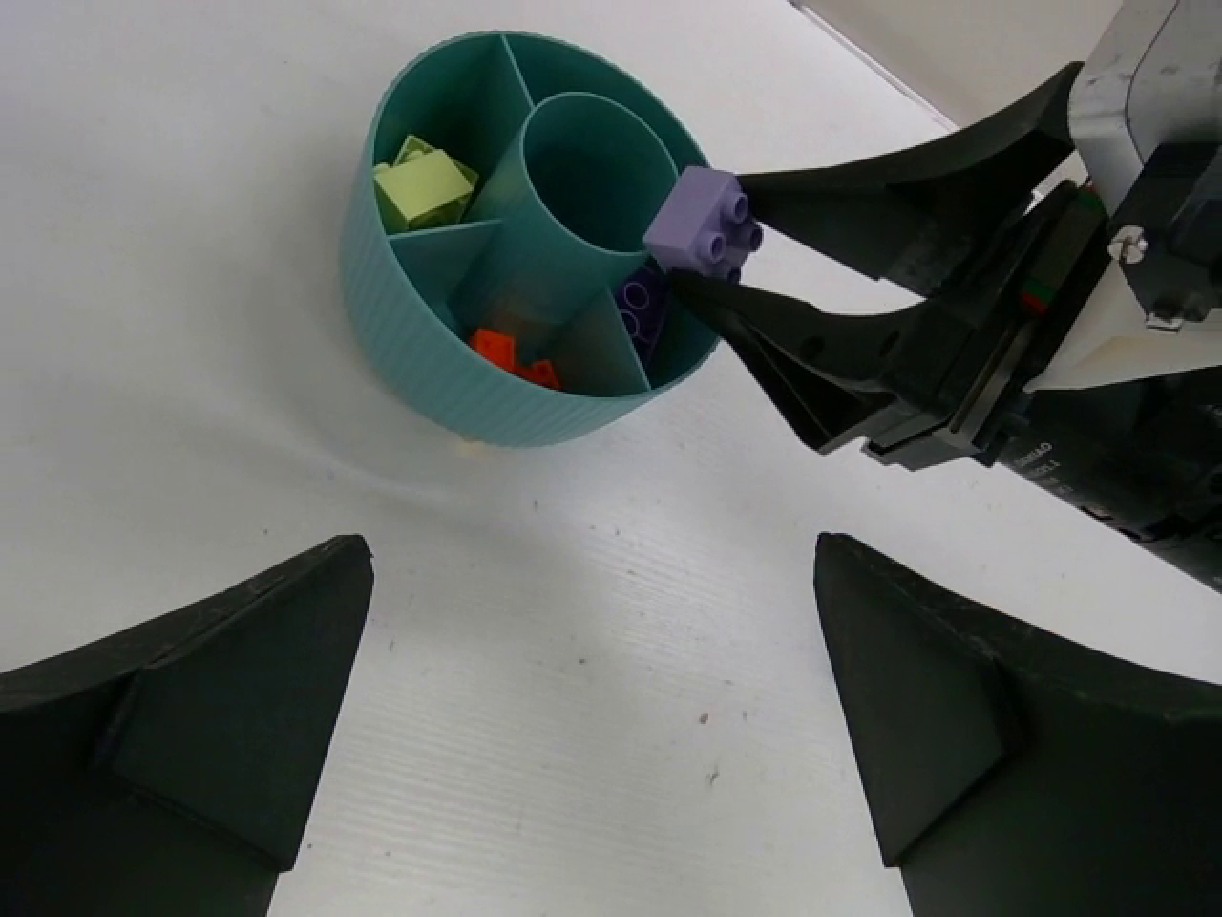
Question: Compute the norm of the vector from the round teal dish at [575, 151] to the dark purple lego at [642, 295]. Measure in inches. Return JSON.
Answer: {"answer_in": 3.0}

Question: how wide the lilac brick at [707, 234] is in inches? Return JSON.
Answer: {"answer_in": 1.3}

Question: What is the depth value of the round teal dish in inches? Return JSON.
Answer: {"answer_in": 11.1}

